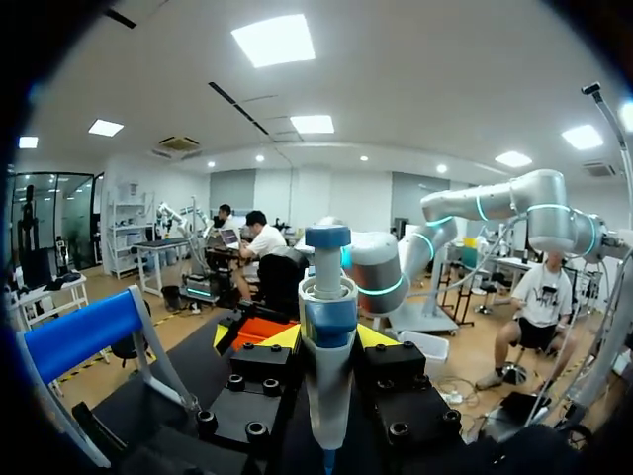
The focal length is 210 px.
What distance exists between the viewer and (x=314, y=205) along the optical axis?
512.3 centimetres

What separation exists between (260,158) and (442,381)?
16.674ft

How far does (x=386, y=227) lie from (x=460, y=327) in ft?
11.603

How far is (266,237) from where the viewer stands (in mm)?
2262

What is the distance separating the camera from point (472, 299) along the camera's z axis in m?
3.039

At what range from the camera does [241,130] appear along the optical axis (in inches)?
115.42

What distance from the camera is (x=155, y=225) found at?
3688 mm

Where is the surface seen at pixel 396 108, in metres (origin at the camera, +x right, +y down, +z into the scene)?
(0.893, -1.778, 2.156)

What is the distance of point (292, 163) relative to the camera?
494.8cm

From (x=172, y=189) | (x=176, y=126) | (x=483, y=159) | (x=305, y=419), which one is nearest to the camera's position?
(x=305, y=419)

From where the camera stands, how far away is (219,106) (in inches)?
80.07

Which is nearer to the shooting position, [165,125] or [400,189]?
[165,125]

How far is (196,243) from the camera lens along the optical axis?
253.7 cm

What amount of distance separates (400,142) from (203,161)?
4449 mm

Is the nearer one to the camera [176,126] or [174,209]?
[176,126]

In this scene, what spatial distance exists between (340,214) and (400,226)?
1540mm

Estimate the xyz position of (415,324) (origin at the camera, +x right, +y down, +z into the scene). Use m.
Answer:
(0.978, 0.841, 2.042)

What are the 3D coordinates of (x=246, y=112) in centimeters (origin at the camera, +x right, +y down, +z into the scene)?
(-110.3, -187.1, 232.4)

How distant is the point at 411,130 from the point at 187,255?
218.77 inches

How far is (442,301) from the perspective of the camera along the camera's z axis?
2.947 metres

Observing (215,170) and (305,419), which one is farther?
(215,170)

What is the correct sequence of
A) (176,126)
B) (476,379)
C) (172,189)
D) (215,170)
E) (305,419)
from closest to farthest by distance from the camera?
(305,419), (476,379), (176,126), (172,189), (215,170)

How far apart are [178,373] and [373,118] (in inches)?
127.00
